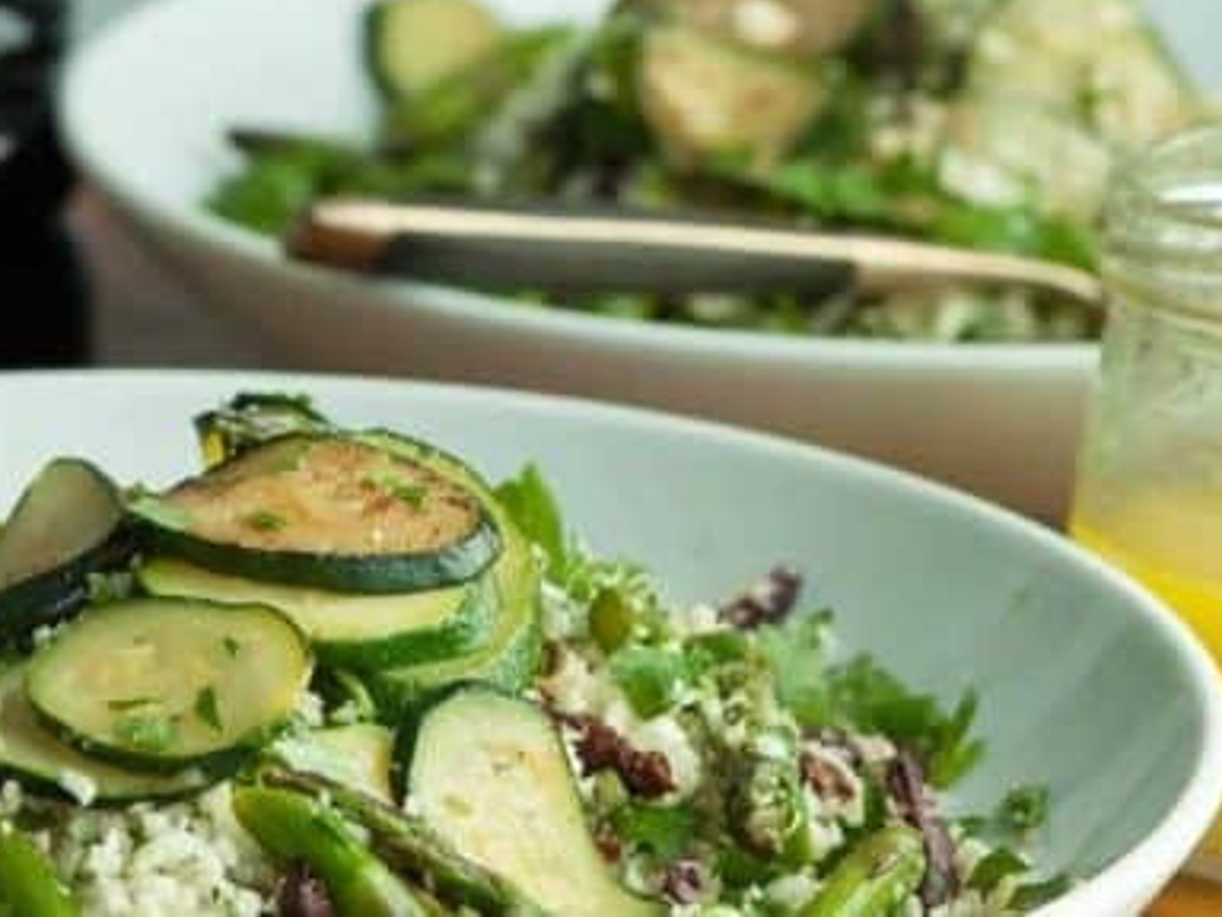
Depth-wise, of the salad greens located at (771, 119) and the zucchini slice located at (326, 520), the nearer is the zucchini slice.
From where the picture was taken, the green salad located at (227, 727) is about 28 inches away.
